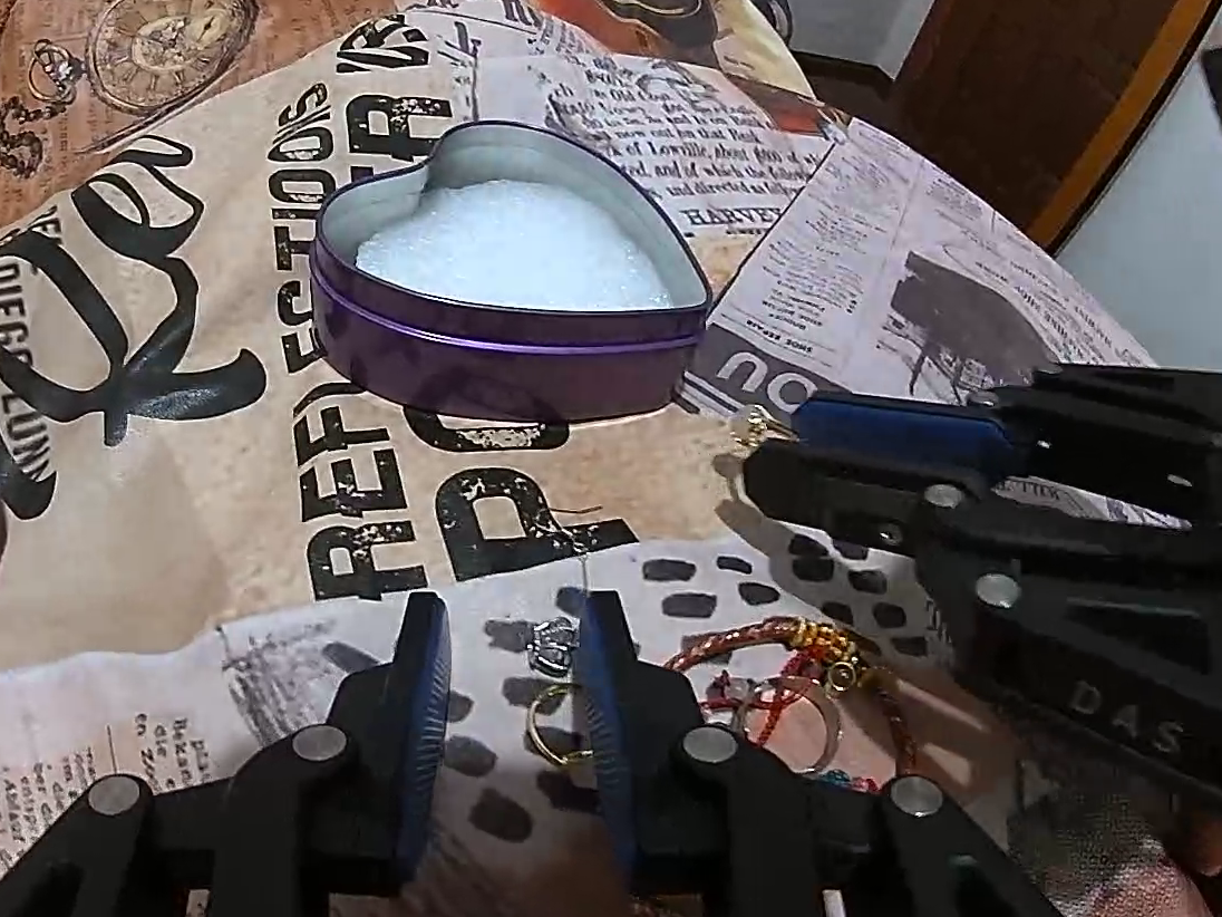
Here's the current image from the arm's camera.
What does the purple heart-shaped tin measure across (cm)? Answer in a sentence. Side to side, the width of the purple heart-shaped tin is about 9.9 centimetres.
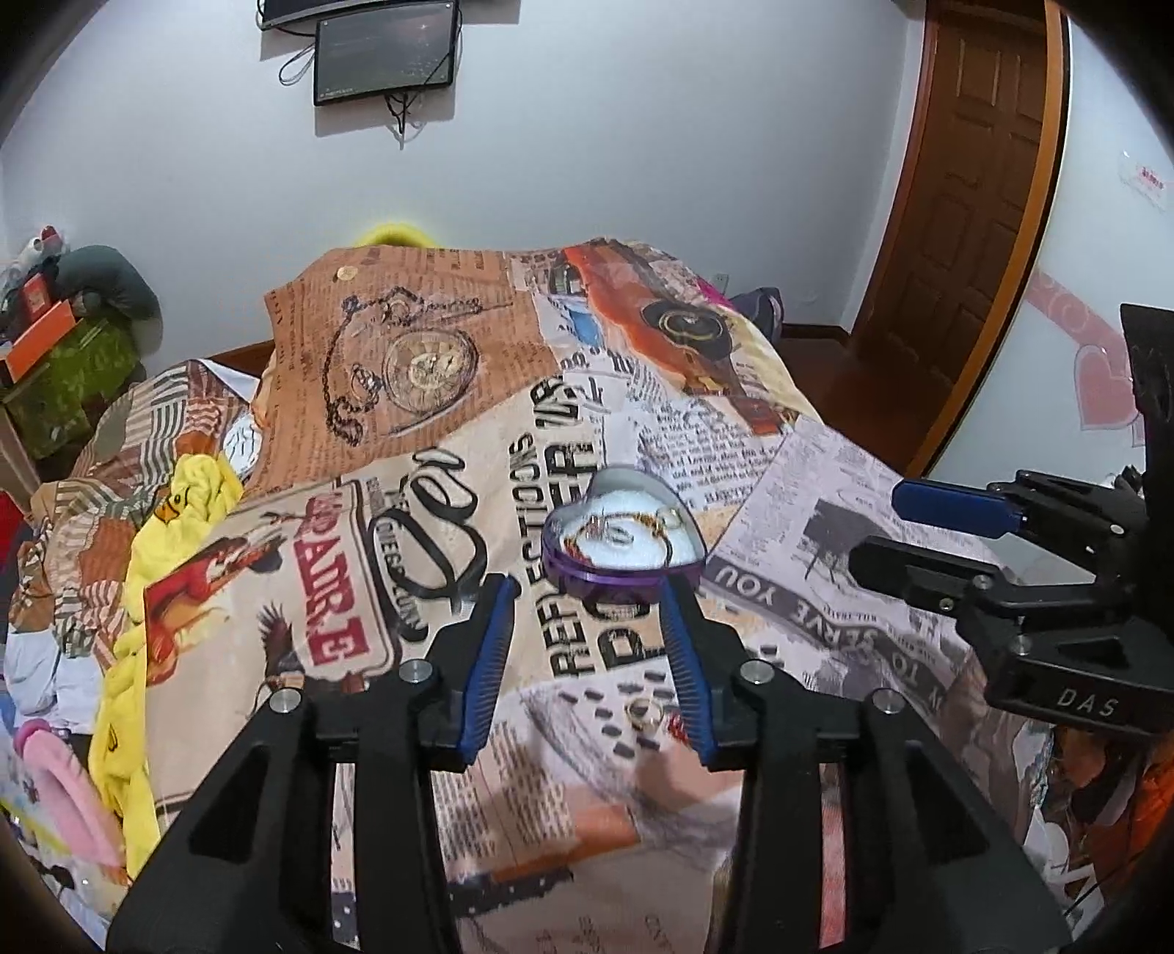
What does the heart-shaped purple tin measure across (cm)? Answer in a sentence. Side to side, the width of the heart-shaped purple tin is about 10.0 centimetres.
